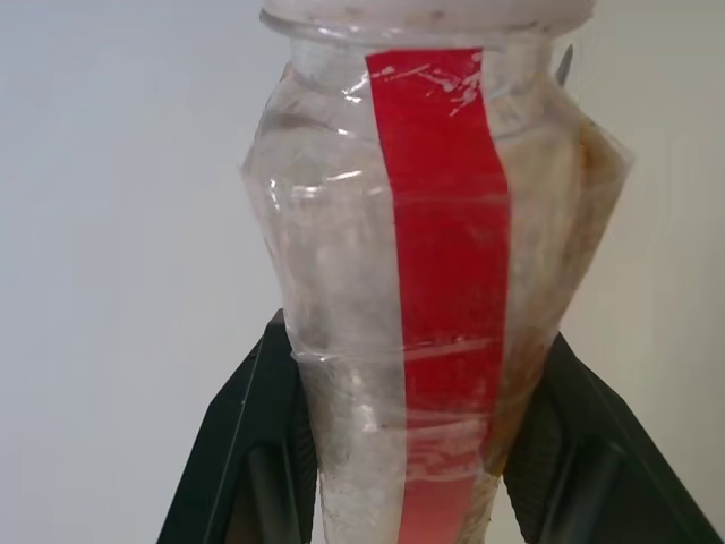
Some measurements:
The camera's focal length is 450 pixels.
Q1. how far away is the spot at pixel 233,452 from the camera in this shot
A1. I'd say 0.059 m.

Q2. Compute the depth of the spot at pixel 495,368 in camera coordinates.
A2. Estimated at 0.061 m.

Q3. How far is the spot at pixel 237,385 from me, looking through this camera?
A3. Depth: 0.066 m.

Q4. Could you work out the distance between the spot at pixel 233,452 and the spot at pixel 544,510?
A4. My estimate is 0.046 m.

